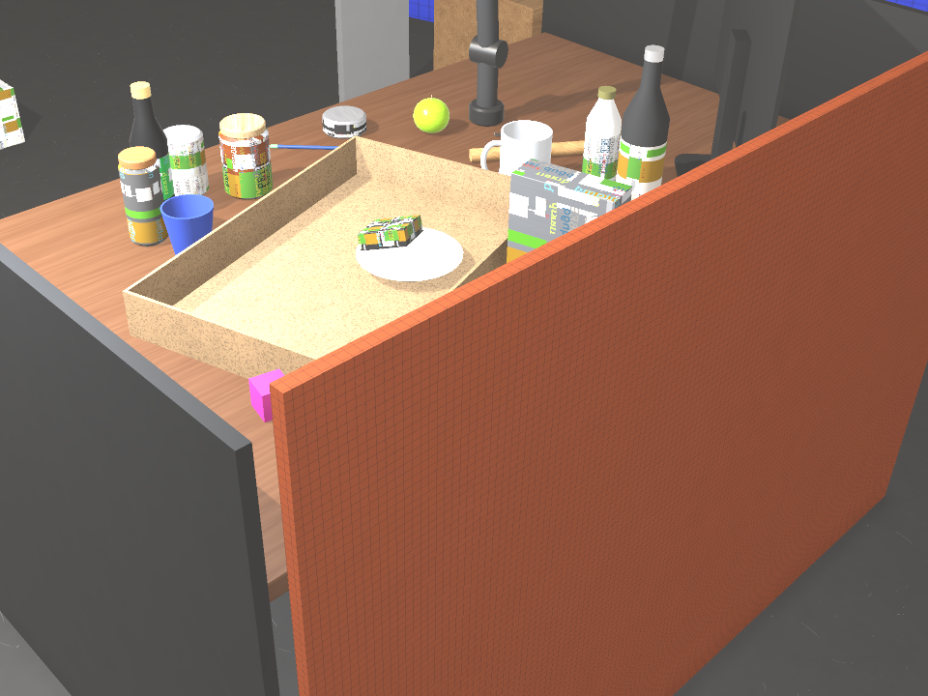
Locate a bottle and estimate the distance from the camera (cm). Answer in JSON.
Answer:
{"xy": [645, 130], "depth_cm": 182.8}

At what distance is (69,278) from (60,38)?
338.5 cm

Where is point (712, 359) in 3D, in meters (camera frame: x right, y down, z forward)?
(0.347, 0.015, 1.587)

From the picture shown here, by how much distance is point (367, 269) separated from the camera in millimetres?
1758

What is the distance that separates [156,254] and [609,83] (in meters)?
1.104

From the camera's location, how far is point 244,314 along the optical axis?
1686mm

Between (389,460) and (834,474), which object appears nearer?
(389,460)

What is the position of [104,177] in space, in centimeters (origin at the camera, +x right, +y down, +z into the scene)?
(-117.5, -55.8, 372.7)

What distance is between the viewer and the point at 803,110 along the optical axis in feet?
7.502

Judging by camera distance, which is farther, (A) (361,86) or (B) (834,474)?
(A) (361,86)

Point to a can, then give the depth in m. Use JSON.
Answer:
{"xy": [344, 122], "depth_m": 2.175}

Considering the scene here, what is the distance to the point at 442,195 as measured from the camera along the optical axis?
6.562ft

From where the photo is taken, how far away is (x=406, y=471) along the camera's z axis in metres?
1.172

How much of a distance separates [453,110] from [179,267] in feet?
2.722

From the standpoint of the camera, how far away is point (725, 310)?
154.9 cm

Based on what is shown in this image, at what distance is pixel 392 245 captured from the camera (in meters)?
1.752

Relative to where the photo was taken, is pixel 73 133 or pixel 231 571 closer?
pixel 231 571

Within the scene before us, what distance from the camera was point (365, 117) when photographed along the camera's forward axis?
7.238 ft

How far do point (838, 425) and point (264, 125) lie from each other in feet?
3.833
